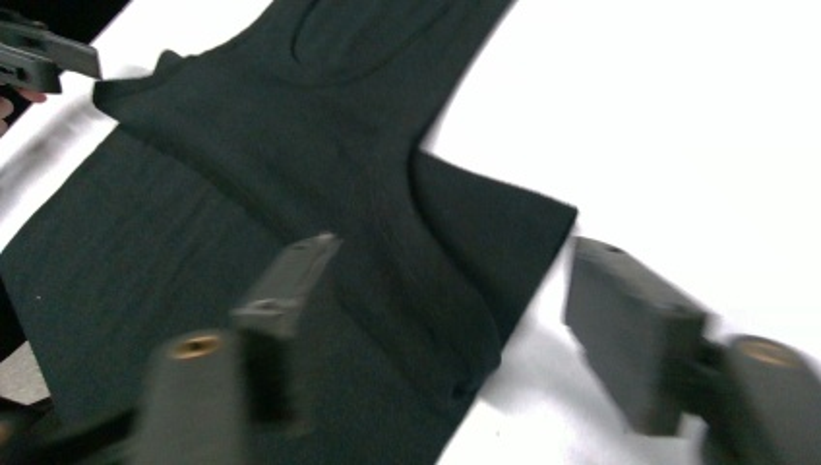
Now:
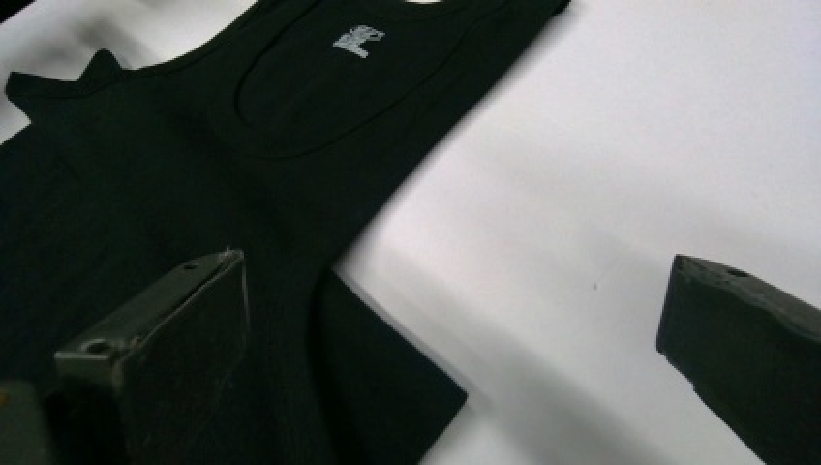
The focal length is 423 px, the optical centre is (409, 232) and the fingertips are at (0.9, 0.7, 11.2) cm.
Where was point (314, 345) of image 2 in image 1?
[417, 206]
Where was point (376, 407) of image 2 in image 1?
[490, 239]
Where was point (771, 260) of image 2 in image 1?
out of view
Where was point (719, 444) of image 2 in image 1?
out of view
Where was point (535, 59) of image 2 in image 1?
out of view
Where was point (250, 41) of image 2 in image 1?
[294, 7]
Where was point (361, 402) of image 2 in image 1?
[473, 238]
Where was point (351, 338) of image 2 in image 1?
[450, 191]
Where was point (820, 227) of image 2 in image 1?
out of view
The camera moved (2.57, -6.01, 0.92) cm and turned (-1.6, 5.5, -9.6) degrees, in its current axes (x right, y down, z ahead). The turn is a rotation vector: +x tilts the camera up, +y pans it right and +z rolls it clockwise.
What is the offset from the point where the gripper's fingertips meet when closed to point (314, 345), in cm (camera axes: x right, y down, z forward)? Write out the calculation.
Match in image 1: (417, 206)
Lens distortion: small
With the camera's turn undone = (417, 206) rotated by (1.6, -5.5, 9.6) degrees = (382, 192)
Disparity in y = 192 − 345 = -153 px
Pixels from centre = 192 − 232 = -40 px
Depth = (focal length × move down − pixels from centre × move ahead) ÷ disparity = (423 × (-6.01) − (-40) × 0.92) ÷ (-153) = (-2542.23 − (-36.8)) ÷ (-153) = -2505.43 ÷ (-153) = 16.4 cm
Right of the camera = (x − centre x) × depth ÷ focal length = (314 − 409) × 16.4 ÷ 423 = -3.7 cm
Down from the camera = (y − centre y) × depth ÷ focal length = (345 − 232) × 16.4 ÷ 423 = 4.4 cm
From the fingertips = (right, down, depth) − fingertips = (-3.7, 4.4, 16.4) − (0.9, 0.7, 11.2) = (-4.6, 3.7, 5.2) cm
If I closed now, would that point be between the fingertips? no
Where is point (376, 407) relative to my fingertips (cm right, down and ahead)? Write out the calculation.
Match in image 1: (490, 239)
Lens distortion: small
With the camera's turn undone = (490, 239) rotated by (1.6, -5.5, 9.6) degrees = (447, 237)
Disparity in y = 237 − 407 = -170 px
Pixels from centre = 237 − 232 = 5 px
Depth = (focal length × move down − pixels from centre × move ahead) ÷ disparity = (423 × (-6.01) − 5 × 0.92) ÷ (-170) = (-2542.23 − 4.6) ÷ (-170) = -2546.83 ÷ (-170) = 15.0 cm
Right of the camera = (x − centre x) × depth ÷ focal length = (376 − 409) × 15.0 ÷ 423 = -1.2 cm
Down from the camera = (y − centre y) × depth ÷ focal length = (407 − 232) × 15.0 ÷ 423 = 6.2 cm
From the fingertips = (right, down, depth) − fingertips = (-1.2, 6.2, 15.0) − (0.9, 0.7, 11.2) = (-2.1, 5.5, 3.8) cm
If I closed now, would that point be between the fingertips? no
